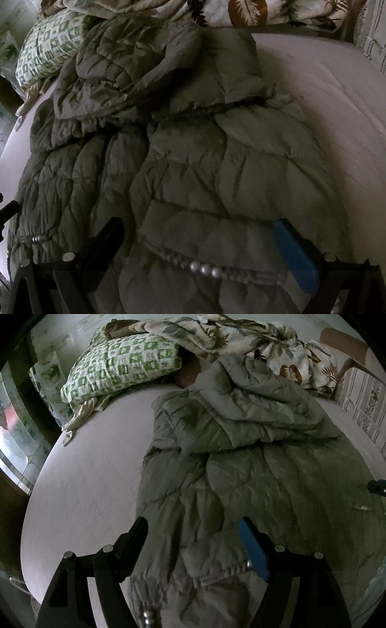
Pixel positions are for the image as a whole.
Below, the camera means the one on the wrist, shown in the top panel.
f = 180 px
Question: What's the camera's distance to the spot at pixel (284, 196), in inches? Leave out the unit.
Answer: 5.9

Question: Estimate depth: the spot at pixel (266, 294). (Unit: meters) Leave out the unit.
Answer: 0.109

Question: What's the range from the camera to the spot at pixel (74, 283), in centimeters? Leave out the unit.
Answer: 4.7

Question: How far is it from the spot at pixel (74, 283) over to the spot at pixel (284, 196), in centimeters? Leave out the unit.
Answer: 16.7

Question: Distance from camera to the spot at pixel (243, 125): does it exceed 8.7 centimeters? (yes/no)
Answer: yes

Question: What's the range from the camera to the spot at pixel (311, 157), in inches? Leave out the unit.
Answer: 6.2

